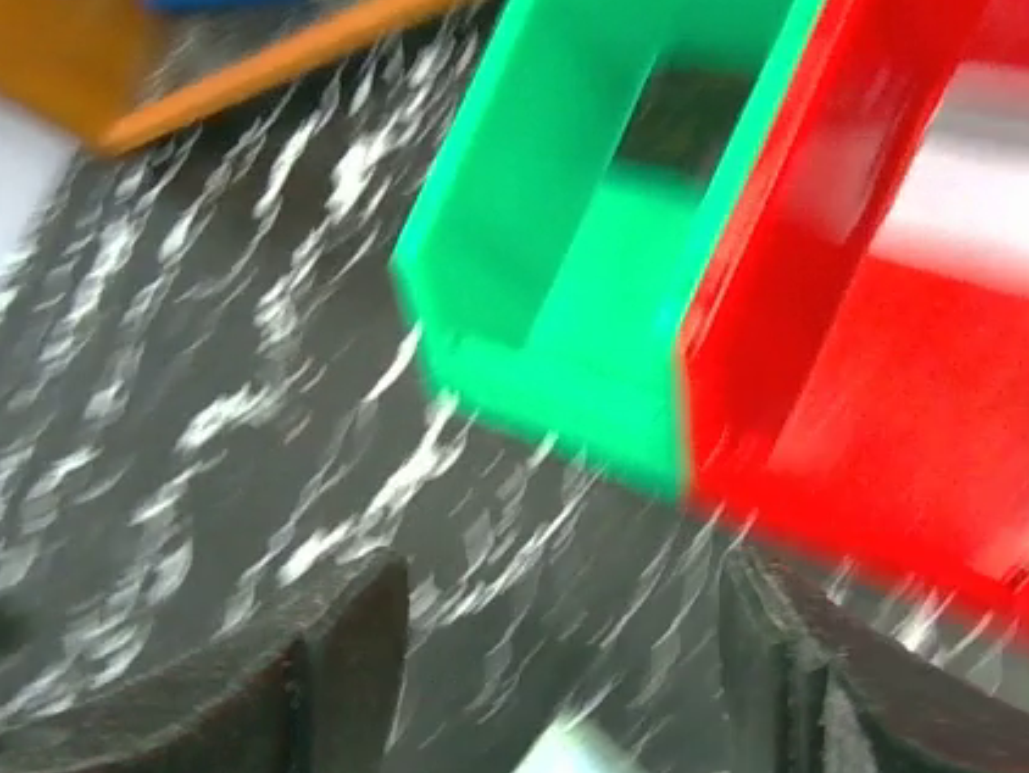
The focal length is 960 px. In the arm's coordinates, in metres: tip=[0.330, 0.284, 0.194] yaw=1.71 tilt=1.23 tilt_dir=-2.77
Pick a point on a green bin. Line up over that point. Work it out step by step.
Green bin: at (637, 69)
Going straight down, the gripper lands at: (893, 650)
Offset right in the picture ~ -0.080 m
Offset up in the picture ~ 0.238 m
Picture right, in the arm's axes = (cos(yaw), sin(yaw)) = (cos(1.71), sin(1.71)) = (-0.139, 0.990)
Picture up, in the arm's axes = (-sin(yaw), cos(yaw)) = (-0.990, -0.139)
Move = offset right * picture right + offset up * picture up = -0.080 * (-0.139, 0.990) + 0.238 * (-0.990, -0.139) = (-0.225, -0.112) m
Goal = tip + move = (0.330, 0.284) + (-0.225, -0.112) = (0.105, 0.172) m
Length of the move = sqrt((-0.225)**2 + (-0.112)**2) = 0.251 m
Lined up before moving (within 0.02 m)? 0.251 >= 0.02, so no
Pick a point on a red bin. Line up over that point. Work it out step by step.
Red bin: at (930, 352)
Going straight down, the gripper lands at: (893, 650)
Offset right in the picture ~ 0.021 m
Offset up in the picture ~ 0.095 m
Picture right, in the arm's axes = (cos(yaw), sin(yaw)) = (cos(1.71), sin(1.71)) = (-0.139, 0.990)
Picture up, in the arm's axes = (-sin(yaw), cos(yaw)) = (-0.990, -0.139)
Move = offset right * picture right + offset up * picture up = 0.021 * (-0.139, 0.990) + 0.095 * (-0.990, -0.139) = (-0.097, 0.008) m
Goal = tip + move = (0.330, 0.284) + (-0.097, 0.008) = (0.233, 0.292) m
Length of the move = sqrt((-0.097)**2 + 0.008**2) = 0.097 m
Lined up before moving (within 0.02 m)? 0.097 >= 0.02, so no
